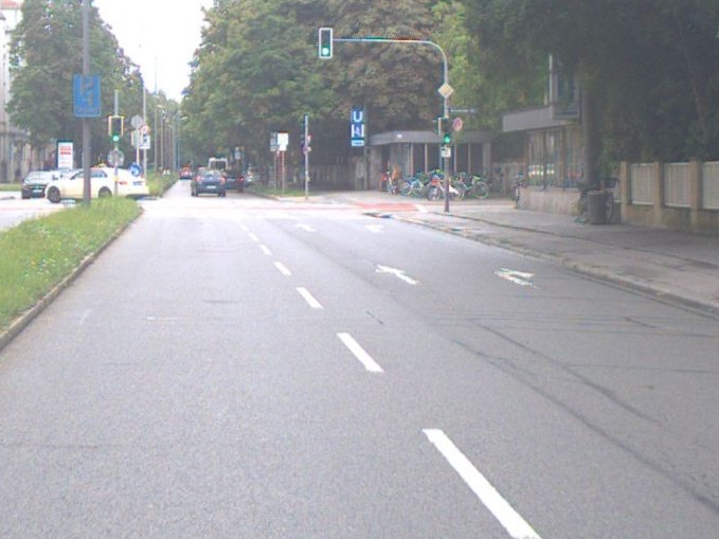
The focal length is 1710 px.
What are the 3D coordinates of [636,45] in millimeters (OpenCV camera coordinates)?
(6256, -4843, 38953)

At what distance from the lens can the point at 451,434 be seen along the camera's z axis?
32.8 ft

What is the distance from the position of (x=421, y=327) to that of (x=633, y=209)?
25.0m

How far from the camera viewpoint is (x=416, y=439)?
32.1 feet

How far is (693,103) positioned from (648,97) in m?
0.96

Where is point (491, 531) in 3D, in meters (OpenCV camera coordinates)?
(0.56, 1.06, 7.40)

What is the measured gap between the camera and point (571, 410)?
11000 mm

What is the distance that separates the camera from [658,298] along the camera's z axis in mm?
22053

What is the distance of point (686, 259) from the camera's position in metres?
28.2

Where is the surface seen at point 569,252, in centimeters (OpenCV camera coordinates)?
(377, -30, 3122)

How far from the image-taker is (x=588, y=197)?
43.3 metres

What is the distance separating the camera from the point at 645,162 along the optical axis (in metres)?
40.1

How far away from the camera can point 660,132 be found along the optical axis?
126 ft

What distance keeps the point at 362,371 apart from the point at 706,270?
13.6 meters

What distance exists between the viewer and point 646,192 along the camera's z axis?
4029cm

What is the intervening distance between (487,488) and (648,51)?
102 feet

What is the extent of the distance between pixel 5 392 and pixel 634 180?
101ft
